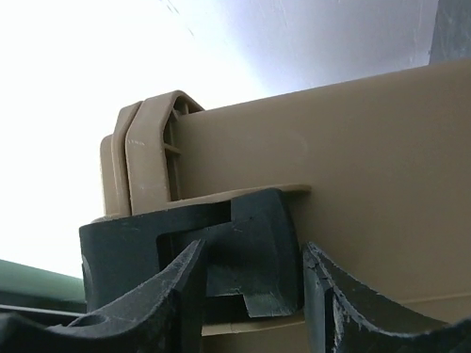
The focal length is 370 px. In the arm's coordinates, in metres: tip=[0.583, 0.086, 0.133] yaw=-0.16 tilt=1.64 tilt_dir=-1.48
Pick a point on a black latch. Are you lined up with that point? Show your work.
Black latch: at (265, 247)
Going straight down, the gripper lands: right of the picture
Error right in the picture ≈ -0.008 m
Error up in the picture ≈ 0.002 m
Picture right, in the arm's axes = (cos(yaw), sin(yaw)) = (cos(-0.16), sin(-0.16)) = (0.987, -0.159)
Picture up, in the arm's axes = (-sin(yaw), cos(yaw)) = (0.159, 0.987)
Move = error right * picture right + error up * picture up = -0.008 * (0.987, -0.159) + 0.002 * (0.159, 0.987) = (-0.008, 0.003) m
Target = tip + move = (0.583, 0.086) + (-0.008, 0.003) = (0.575, 0.089) m
Distance to move = sqrt((-0.008)^2 + 0.003^2) = 0.009 m
Lined up (within 0.02 m)? 0.009 < 0.02, so yes
